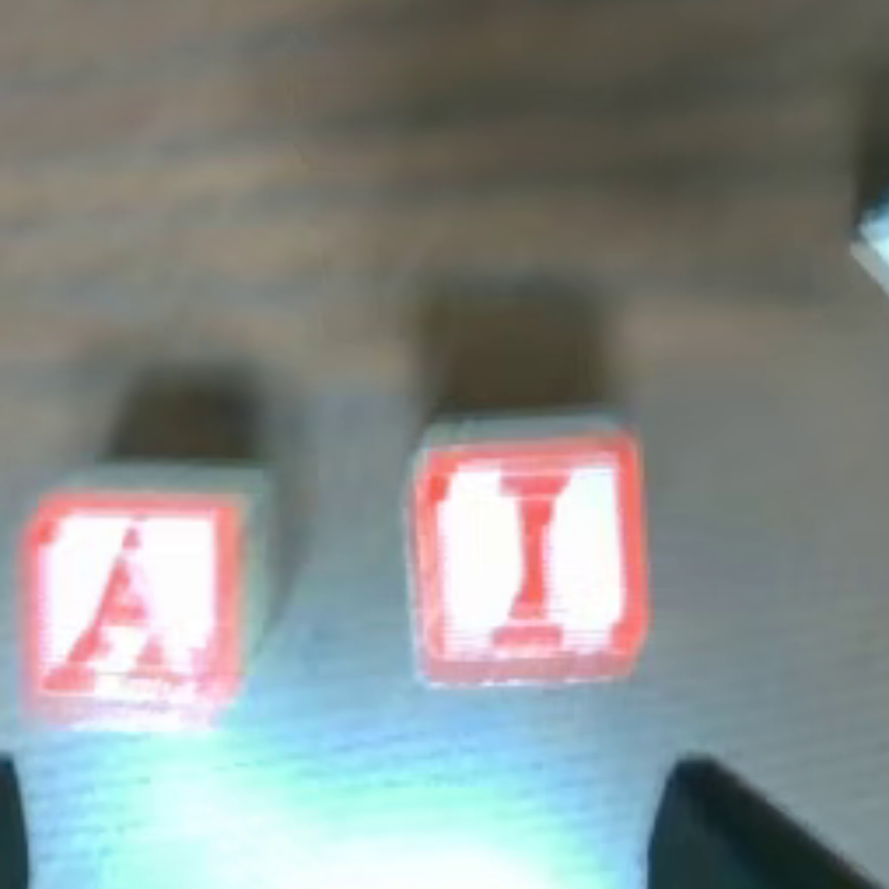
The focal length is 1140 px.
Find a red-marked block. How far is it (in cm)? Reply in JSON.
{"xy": [533, 614], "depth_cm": 15.4}
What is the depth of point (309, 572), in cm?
18.9
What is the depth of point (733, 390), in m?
0.179
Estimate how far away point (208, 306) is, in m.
0.186
